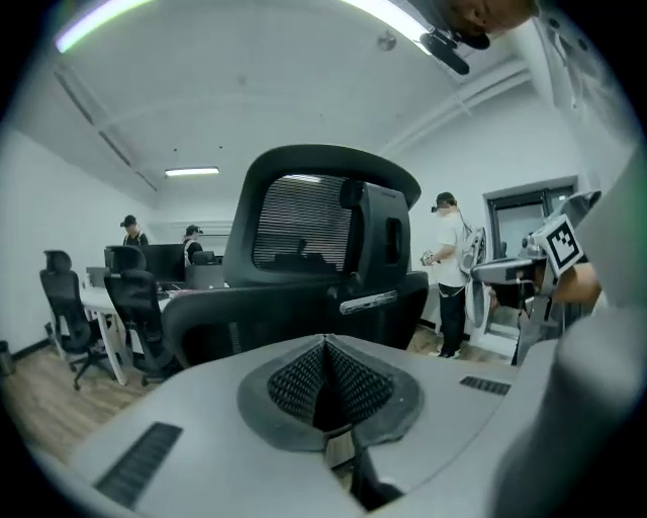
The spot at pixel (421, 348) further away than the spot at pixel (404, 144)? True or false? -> false
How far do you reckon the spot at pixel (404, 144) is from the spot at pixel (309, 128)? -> 1.73 m
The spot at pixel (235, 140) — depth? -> 2.36 m
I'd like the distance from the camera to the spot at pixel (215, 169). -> 2.44 m
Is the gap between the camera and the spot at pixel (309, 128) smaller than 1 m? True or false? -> false
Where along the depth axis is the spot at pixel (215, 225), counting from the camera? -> 3.46 m
